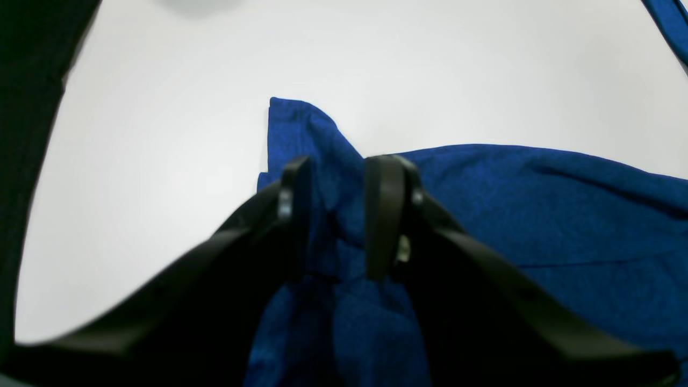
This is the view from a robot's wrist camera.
farther object (the spot at pixel (x=478, y=135) | the spot at pixel (x=362, y=313)) - The spot at pixel (x=478, y=135).
viewer distance to the spot at pixel (x=16, y=285) - 135 millimeters.
the spot at pixel (x=222, y=178) depth - 160 millimeters.
